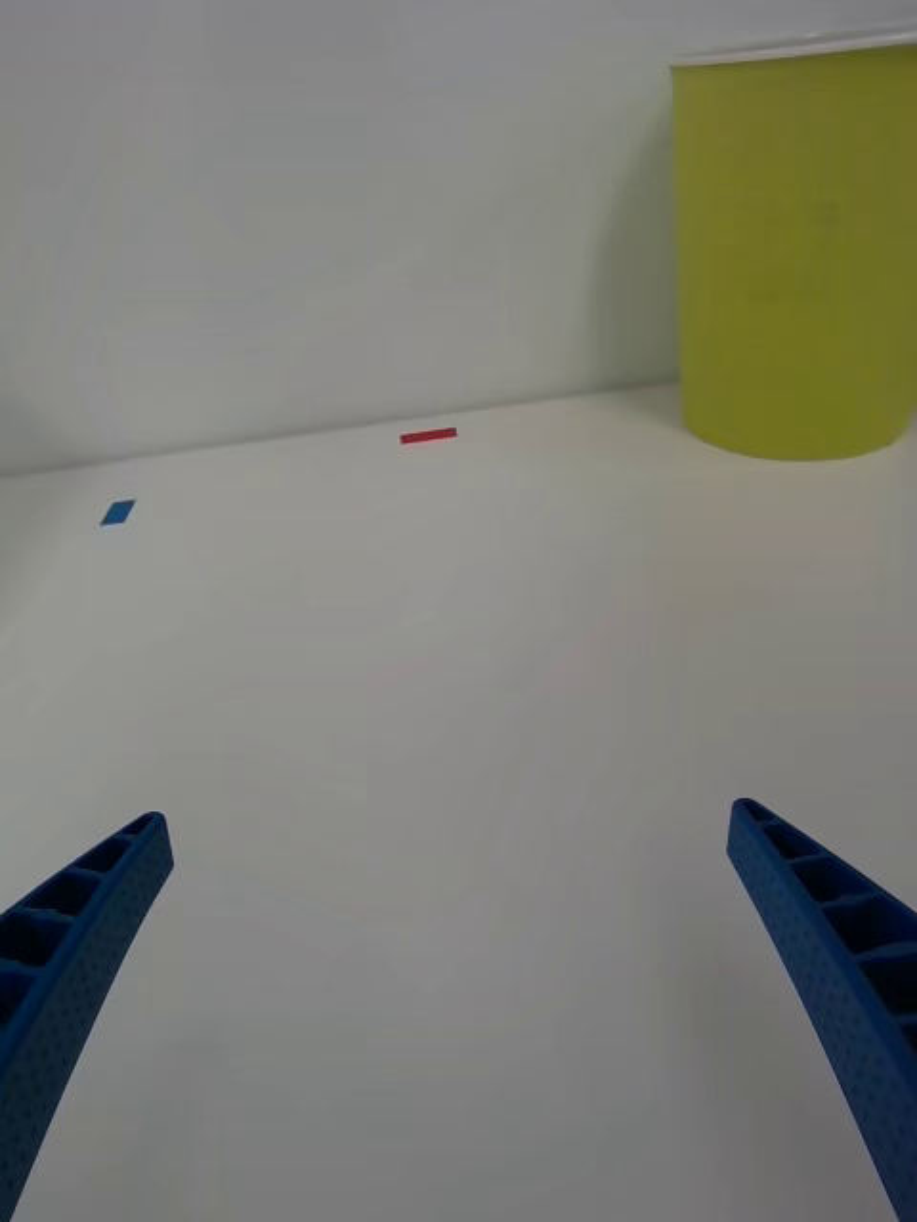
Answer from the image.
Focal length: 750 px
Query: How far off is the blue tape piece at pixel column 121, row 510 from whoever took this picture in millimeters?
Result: 592 mm
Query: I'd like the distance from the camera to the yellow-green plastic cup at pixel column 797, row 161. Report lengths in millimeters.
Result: 402 mm
